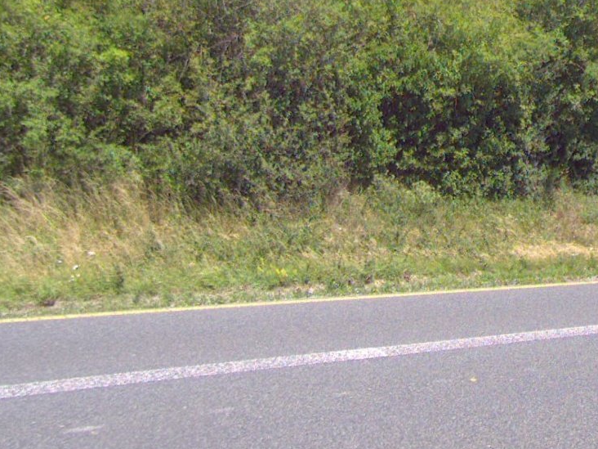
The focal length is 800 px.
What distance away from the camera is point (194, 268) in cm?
1036

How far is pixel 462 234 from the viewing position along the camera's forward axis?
41.0ft

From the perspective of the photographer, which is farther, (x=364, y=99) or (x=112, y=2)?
(x=364, y=99)

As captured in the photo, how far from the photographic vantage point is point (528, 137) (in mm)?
15456

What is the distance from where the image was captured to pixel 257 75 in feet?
43.5

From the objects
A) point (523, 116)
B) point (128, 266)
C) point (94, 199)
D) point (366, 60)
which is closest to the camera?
point (128, 266)

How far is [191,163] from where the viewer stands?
12.9 m

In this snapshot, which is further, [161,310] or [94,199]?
[94,199]

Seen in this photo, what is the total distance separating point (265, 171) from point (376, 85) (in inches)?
109

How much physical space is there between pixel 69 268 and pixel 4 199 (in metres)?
2.70

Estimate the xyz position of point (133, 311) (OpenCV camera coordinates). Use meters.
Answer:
(-1.62, 0.82, 8.37)

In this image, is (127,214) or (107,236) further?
(127,214)

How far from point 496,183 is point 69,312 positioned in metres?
9.45

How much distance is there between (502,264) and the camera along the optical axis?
1191 cm

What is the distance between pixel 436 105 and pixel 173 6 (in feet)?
16.2

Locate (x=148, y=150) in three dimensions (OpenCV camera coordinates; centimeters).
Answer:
(-236, -114, 1316)

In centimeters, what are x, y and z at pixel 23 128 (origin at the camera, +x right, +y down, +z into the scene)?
(-360, -122, 1108)

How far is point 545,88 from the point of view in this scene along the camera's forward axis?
15.5 metres

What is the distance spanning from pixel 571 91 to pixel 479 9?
2.78 m

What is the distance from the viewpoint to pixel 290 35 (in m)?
13.5

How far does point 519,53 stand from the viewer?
15173 mm

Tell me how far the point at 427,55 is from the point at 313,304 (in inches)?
267

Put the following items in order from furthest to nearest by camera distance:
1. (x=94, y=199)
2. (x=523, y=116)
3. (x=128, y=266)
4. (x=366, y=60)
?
(x=523, y=116) > (x=366, y=60) > (x=94, y=199) > (x=128, y=266)
